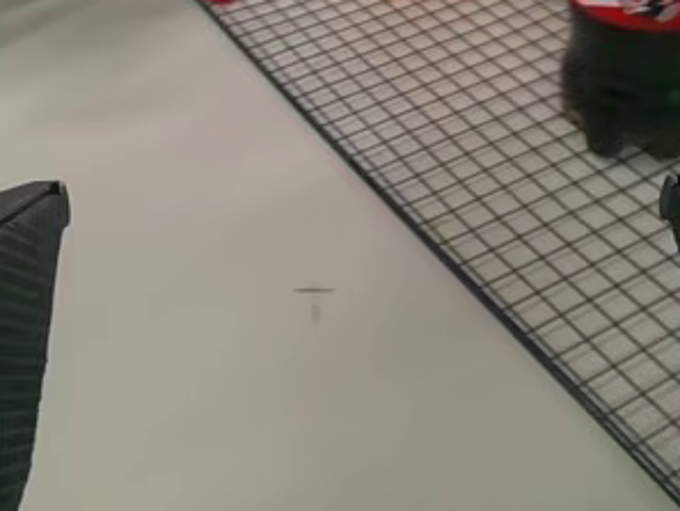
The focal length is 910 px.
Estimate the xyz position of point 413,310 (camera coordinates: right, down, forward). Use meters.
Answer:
(0.026, 0.019, 0.323)

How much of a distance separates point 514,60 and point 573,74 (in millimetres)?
73

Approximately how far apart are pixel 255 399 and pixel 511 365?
8.5 cm

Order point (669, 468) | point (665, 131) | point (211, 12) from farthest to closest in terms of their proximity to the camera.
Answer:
point (211, 12) > point (665, 131) > point (669, 468)

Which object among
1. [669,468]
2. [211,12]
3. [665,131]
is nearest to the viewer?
[669,468]

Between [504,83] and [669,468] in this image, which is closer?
[669,468]

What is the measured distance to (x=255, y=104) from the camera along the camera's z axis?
0.41 meters

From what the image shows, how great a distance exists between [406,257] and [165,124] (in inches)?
5.26

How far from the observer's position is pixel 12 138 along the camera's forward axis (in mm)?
402

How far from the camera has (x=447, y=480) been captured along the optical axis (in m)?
0.28

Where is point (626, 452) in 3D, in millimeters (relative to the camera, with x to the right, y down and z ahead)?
(86, 58, 283)

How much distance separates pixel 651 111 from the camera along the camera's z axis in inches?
13.62

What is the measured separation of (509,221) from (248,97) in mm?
137

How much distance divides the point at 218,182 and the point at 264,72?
0.08 m

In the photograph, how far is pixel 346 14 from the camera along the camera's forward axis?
0.46 m

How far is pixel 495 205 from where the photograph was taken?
35.8 cm

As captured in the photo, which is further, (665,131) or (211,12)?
(211,12)

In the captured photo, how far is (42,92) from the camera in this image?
1.393ft

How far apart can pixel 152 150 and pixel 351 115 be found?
0.294 ft

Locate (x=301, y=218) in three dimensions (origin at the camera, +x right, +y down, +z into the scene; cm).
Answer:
(-1.5, -1.5, 35.7)

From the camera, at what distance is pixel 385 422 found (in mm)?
294

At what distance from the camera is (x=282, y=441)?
0.29 metres

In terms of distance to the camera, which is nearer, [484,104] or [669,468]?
[669,468]
